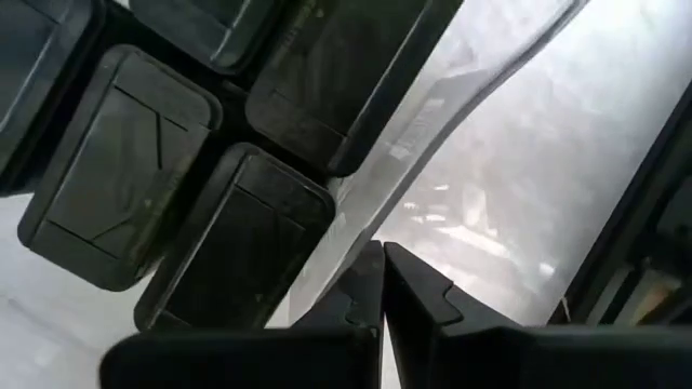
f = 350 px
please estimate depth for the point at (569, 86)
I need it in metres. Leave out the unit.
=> 0.16
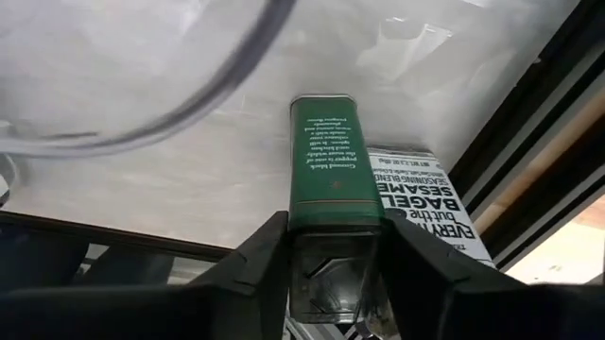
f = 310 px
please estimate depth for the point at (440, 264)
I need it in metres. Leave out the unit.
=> 0.07
